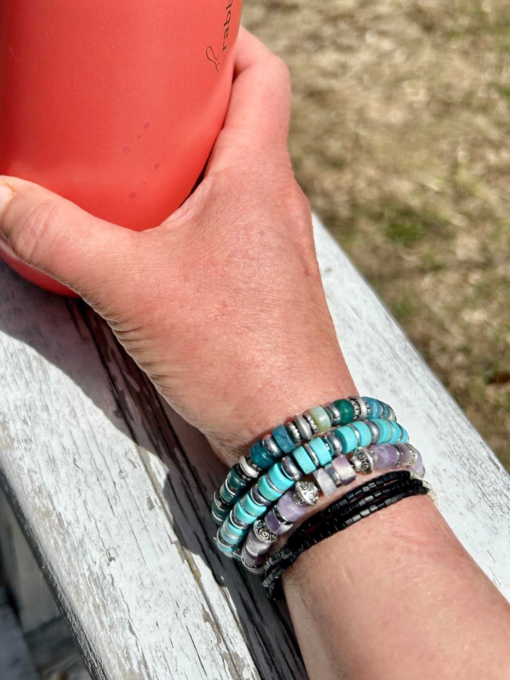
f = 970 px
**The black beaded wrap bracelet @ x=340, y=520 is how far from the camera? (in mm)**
299 millimeters

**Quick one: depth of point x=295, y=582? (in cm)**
31.0 centimeters

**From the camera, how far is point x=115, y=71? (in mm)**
288 millimeters

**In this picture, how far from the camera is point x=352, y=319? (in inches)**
15.8 inches

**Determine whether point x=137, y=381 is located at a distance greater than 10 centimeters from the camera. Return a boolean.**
true

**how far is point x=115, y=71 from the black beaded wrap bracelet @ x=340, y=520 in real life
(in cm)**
15.2 centimeters

